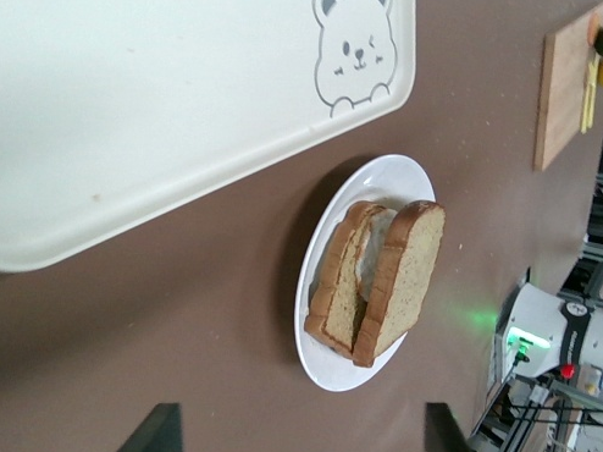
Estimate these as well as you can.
The camera sees the plate at pixel (342, 368) at a depth of 44.1cm.
The distance between the lens and pixel (59, 313) is 25.2cm.
From the viewpoint of this photo, pixel (424, 104) is 49.2cm away.
